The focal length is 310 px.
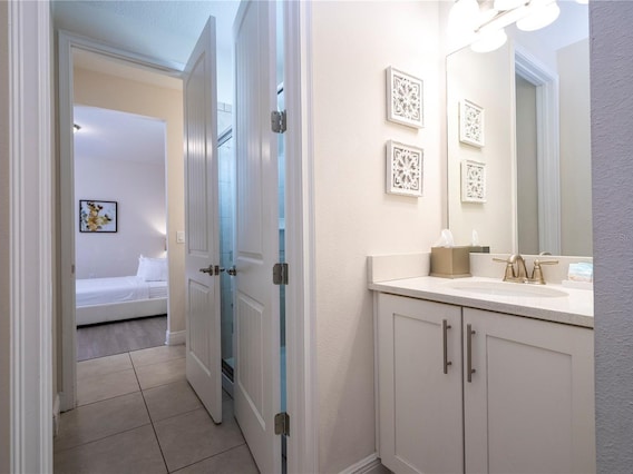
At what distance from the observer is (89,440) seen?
1.59 meters

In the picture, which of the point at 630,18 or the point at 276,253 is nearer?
the point at 630,18

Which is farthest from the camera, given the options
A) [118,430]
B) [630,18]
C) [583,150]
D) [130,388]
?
[130,388]

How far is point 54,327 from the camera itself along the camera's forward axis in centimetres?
177

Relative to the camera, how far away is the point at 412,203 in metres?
1.59

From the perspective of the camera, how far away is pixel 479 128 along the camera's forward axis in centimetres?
167

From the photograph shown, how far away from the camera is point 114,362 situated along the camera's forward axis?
258 centimetres

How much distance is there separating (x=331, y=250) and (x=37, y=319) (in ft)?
3.01

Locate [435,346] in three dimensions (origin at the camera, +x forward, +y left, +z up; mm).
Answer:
(1133, -419, -391)

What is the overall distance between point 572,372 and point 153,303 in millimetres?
4248

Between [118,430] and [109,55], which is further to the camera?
[109,55]

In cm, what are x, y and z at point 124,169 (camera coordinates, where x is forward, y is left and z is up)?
(571, 364, 127)

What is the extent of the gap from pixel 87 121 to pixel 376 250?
4177 millimetres

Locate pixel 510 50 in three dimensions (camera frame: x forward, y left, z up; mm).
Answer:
(1572, -944, 912)

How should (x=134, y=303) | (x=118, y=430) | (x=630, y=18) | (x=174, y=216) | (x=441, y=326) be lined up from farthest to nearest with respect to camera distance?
(x=134, y=303) > (x=174, y=216) > (x=118, y=430) > (x=441, y=326) > (x=630, y=18)

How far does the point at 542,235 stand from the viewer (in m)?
1.47

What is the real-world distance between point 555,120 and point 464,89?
0.47 meters

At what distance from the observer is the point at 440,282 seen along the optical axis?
1426 millimetres

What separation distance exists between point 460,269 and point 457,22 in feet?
4.08

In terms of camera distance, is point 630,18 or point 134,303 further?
point 134,303

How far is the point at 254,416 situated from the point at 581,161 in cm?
180

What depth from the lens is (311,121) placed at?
1190mm

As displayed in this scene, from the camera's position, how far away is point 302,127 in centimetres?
118
